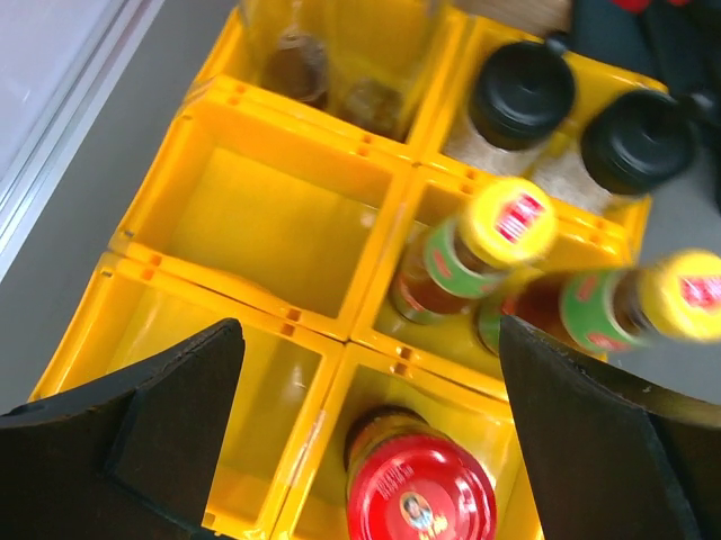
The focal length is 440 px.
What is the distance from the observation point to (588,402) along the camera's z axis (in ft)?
0.283

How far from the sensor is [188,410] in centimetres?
10.5

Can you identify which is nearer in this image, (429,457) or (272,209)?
(429,457)

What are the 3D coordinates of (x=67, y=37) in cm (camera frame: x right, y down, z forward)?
(-27.6, -21.5, 40.2)

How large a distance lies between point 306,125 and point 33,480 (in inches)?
9.92

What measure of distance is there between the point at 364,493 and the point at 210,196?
252 millimetres

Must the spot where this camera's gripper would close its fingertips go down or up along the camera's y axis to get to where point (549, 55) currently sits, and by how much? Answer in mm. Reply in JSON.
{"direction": "up", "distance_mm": 130}

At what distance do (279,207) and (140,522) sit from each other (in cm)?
28.2

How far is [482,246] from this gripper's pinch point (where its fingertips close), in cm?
5.0

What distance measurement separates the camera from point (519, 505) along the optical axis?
0.304 metres

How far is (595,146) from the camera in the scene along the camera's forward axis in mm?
262

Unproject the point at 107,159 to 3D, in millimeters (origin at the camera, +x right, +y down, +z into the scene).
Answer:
(-209, -90, 353)

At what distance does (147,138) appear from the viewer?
0.357 metres

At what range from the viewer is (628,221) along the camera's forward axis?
0.319 metres

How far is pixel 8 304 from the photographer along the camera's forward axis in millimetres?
328

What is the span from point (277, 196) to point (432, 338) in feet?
0.538

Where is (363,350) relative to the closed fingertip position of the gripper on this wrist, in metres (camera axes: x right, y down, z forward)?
(-0.003, 0.028, 0.109)

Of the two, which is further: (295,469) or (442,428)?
(442,428)

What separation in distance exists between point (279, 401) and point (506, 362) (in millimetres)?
222

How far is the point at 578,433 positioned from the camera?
91mm

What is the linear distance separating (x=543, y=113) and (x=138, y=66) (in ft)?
1.074

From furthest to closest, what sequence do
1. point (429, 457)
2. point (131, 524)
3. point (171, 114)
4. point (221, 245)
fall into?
point (171, 114) > point (221, 245) > point (429, 457) > point (131, 524)

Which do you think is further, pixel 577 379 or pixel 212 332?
pixel 212 332

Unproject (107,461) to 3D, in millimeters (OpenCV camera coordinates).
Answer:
(-44, 33, 74)

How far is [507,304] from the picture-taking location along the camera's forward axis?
27.7cm

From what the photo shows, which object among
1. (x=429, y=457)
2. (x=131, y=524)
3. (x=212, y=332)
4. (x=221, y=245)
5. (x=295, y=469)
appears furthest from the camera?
(x=221, y=245)

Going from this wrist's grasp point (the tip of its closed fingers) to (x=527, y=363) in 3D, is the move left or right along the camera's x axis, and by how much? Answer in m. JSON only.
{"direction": "right", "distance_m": 0.043}
